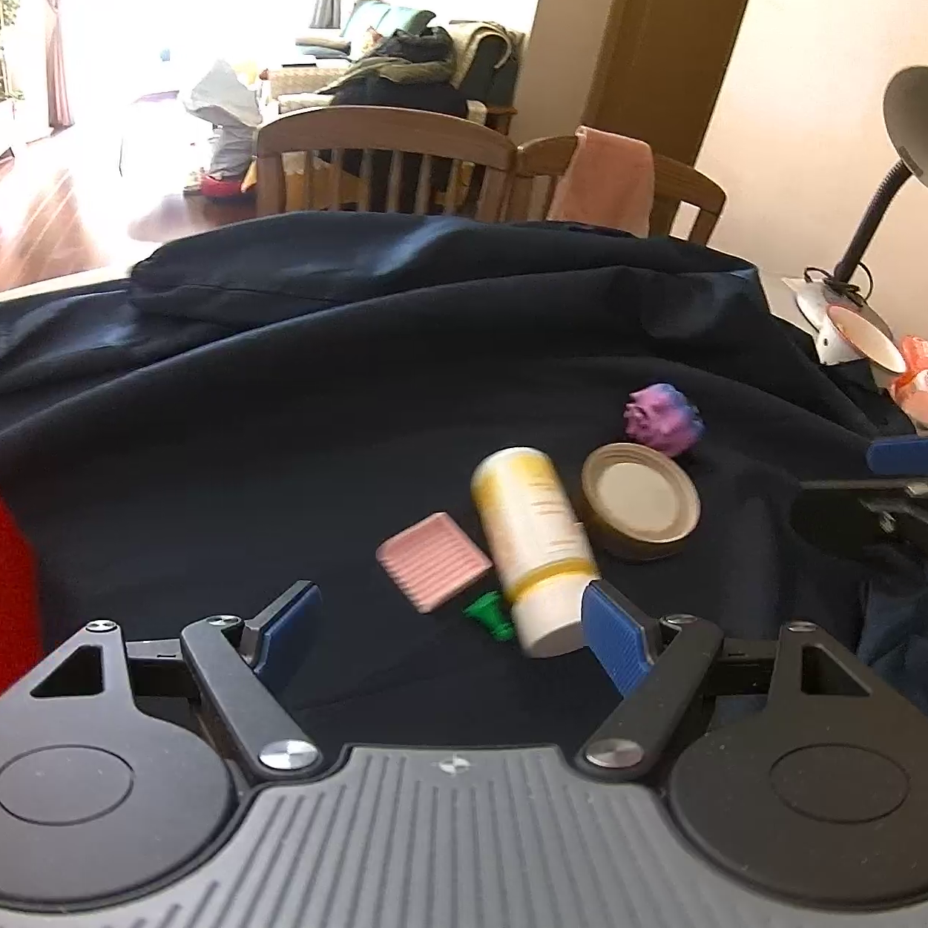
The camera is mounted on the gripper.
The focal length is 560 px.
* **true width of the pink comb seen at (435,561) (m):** 0.05
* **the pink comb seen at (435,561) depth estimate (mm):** 288
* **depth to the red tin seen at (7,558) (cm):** 21
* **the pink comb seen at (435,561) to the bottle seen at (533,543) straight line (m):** 0.06
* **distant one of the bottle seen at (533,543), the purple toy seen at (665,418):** purple toy
